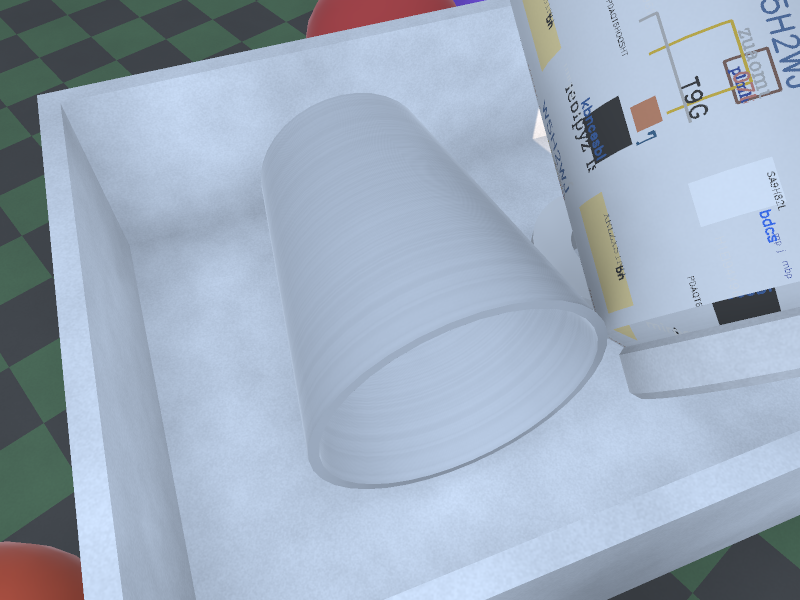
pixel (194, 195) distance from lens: 27.6 cm
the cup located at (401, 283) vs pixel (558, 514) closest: The cup located at (401, 283)
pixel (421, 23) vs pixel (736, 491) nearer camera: Pixel (736, 491)
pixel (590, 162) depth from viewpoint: 17.5 cm
